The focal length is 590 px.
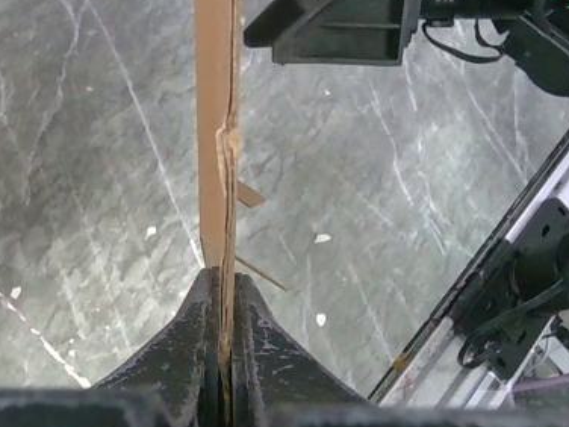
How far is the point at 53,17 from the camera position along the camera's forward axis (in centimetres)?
48.9

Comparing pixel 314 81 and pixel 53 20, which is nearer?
pixel 53 20

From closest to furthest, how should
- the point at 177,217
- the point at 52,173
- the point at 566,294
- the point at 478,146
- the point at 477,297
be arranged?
the point at 52,173, the point at 177,217, the point at 566,294, the point at 477,297, the point at 478,146

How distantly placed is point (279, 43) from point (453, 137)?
1.012 feet

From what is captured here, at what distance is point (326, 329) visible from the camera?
0.50 meters

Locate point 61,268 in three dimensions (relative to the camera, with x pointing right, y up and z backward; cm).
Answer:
(-16.8, -4.2, -43.4)

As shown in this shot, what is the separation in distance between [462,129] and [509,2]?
0.747 ft

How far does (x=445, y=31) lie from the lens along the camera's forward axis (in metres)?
0.66

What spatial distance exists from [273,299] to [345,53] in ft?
0.69

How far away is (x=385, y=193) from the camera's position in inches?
22.32

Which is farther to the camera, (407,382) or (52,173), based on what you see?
(407,382)

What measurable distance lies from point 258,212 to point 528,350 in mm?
286

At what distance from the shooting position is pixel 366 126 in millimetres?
582

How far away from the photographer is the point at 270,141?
1.756ft

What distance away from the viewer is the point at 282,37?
0.37m

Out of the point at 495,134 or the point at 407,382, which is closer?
the point at 407,382

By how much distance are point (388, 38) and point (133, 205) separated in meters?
0.23

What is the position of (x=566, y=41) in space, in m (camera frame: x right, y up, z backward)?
(0.180, 0.110, -0.394)

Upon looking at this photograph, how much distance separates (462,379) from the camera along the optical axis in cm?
54.0

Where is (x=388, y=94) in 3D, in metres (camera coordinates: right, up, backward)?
(0.103, 0.119, -0.604)

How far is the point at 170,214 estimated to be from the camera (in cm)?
47.9

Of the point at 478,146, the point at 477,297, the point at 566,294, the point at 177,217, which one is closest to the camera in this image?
the point at 177,217

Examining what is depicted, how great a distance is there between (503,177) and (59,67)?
0.45m
